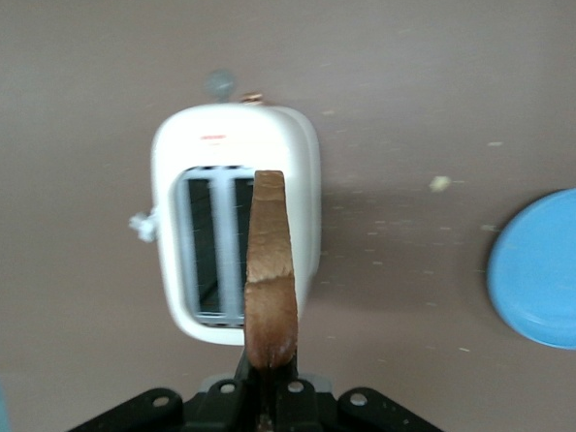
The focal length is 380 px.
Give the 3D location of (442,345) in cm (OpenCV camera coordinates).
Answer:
(20.6, 17.2, 49.3)

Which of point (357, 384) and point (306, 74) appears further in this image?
point (357, 384)

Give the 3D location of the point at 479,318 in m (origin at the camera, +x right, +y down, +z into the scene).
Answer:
(0.247, 0.132, 0.477)

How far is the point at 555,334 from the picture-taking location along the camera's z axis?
0.456 metres

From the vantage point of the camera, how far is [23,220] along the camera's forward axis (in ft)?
1.777

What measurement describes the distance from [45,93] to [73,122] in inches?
2.00

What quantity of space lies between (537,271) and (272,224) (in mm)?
433

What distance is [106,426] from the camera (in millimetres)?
98

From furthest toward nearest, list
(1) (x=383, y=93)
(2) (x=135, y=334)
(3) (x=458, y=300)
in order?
(2) (x=135, y=334)
(3) (x=458, y=300)
(1) (x=383, y=93)

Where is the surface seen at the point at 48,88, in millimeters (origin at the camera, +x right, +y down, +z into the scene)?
(-311, -166, 491)

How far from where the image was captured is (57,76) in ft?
1.592

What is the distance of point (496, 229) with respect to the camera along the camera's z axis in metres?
0.449

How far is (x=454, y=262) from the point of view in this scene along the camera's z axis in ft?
1.527

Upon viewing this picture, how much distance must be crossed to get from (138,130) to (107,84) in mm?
68

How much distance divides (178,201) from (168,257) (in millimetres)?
51

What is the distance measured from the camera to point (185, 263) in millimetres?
339

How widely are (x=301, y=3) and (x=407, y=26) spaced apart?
4.84 inches

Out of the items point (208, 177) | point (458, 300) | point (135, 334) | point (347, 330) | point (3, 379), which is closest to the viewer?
point (208, 177)

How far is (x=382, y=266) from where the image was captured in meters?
0.481

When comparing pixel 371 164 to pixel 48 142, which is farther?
pixel 48 142

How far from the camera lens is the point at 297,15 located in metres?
0.428

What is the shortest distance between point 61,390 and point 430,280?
0.593 meters

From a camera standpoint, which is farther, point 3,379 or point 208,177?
point 3,379
